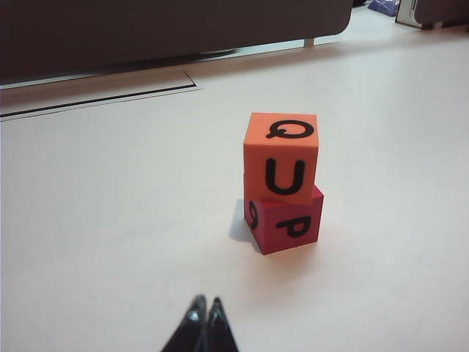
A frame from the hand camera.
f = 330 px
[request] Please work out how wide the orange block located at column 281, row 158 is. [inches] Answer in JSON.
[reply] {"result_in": 2.0}
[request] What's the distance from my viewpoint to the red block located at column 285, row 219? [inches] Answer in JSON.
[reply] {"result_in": 10.4}
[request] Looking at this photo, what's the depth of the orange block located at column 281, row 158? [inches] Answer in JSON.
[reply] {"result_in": 9.2}
